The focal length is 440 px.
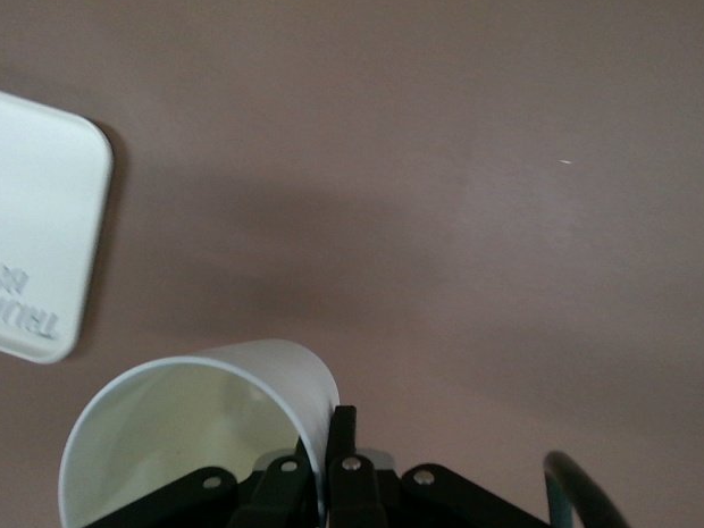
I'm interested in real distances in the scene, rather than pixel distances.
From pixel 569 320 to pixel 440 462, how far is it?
6.47 inches

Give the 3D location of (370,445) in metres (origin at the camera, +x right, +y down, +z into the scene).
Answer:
(0.016, 0.160, 0.383)

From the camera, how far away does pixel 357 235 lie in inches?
14.30

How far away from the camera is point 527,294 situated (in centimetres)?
35.4

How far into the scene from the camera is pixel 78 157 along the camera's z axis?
0.377 m

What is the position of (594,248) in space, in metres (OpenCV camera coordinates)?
(0.193, -0.013, 0.345)

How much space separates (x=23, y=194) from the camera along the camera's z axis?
386 mm

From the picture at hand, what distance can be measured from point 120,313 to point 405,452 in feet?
0.922

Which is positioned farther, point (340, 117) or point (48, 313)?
point (48, 313)

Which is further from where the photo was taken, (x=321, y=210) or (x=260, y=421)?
(x=321, y=210)

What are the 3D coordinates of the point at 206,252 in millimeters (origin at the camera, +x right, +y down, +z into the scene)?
(-125, -10, 378)

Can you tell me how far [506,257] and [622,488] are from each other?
22.4cm

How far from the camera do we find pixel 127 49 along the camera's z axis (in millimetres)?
364

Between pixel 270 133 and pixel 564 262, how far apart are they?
260 millimetres

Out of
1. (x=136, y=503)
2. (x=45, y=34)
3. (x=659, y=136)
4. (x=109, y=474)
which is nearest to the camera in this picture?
(x=136, y=503)

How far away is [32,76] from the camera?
0.375 metres

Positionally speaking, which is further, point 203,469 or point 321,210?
point 321,210

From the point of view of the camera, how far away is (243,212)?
37.1 centimetres

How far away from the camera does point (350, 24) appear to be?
344 mm

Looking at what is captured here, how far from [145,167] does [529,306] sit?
34.1 centimetres

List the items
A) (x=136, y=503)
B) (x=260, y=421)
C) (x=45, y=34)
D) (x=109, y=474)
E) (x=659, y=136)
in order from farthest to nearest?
(x=45, y=34) > (x=659, y=136) > (x=260, y=421) > (x=109, y=474) > (x=136, y=503)

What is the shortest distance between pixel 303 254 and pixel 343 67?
0.153 m

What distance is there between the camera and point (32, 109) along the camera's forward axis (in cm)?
37.6
